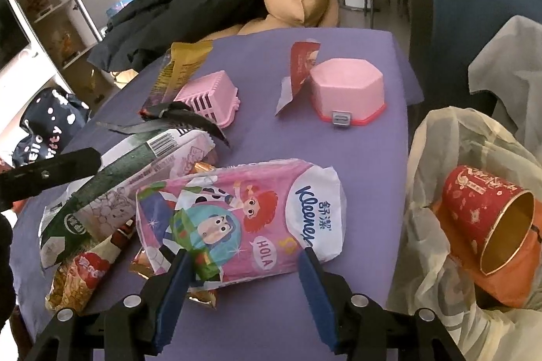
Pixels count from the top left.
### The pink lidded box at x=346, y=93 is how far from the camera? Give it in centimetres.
Somewhere near 15.7 centimetres.

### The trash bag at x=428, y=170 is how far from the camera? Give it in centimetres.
Somewhere near 16.6 centimetres.

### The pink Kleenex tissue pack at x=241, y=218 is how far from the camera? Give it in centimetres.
Somewhere near 12.1 centimetres.

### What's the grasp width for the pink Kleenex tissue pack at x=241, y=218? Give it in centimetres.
The pink Kleenex tissue pack at x=241, y=218: about 6.0 centimetres.

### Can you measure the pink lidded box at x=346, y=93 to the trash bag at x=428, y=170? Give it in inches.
Approximately 4.0 inches.

